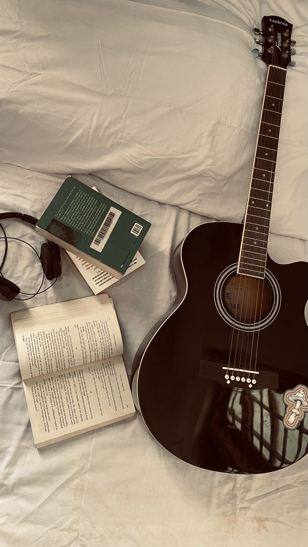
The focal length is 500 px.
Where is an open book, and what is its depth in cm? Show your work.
Position in the image: (72, 367)
Edge pixels: (67, 301), (76, 434)
Apparent size = √((76 - 67)² + (434 - 301)²) = 133 px
Physical size ≈ 26.5 cm
Distance = focal length × physical size / apparent size = 500 × 26.5 / 133 = 99.6 cm
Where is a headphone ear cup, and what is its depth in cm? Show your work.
Position in the image: (51, 260)
Edge pixels: (48, 242), (53, 278)
Apparent size = √((53 - 48)² + (278 - 242)²) = 36 px
Physical size ≈ 7.4 cm
Distance = focal length × physical size / apparent size = 500 × 7.4 / 36 = 102.8 cm
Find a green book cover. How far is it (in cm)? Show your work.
Position in the image: (93, 227)
Edge pixels: (50, 203), (136, 251)
Apparent size = √((136 - 50)² + (251 - 203)²) = 98 px
Physical size ≈ 19.3 cm
Distance = focal length × physical size / apparent size = 500 × 19.3 / 98 = 98.5 cm
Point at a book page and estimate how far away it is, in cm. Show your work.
Position in the image: (78, 400)
Edge pixels: (30, 418), (127, 381)
Apparent size = √((127 - 30)² + (418 - 381)²) = 104 px
Physical size ≈ 20.7 cm
Distance = focal length × physical size / apparent size = 500 × 20.7 / 104 = 99.5 cm
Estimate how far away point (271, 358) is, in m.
0.976
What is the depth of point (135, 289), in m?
1.064
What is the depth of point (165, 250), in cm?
108.6
